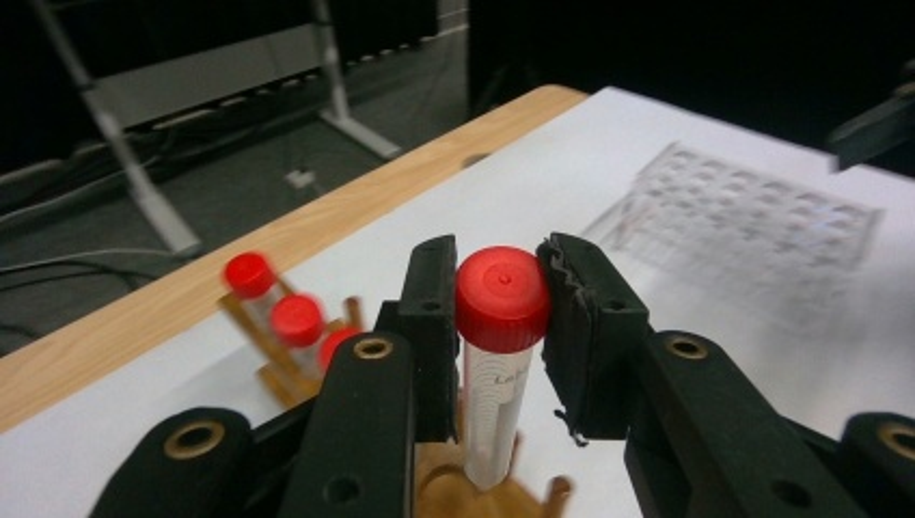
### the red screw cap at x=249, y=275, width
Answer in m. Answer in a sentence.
To grasp the red screw cap at x=249, y=275, the gripper must open about 0.019 metres.

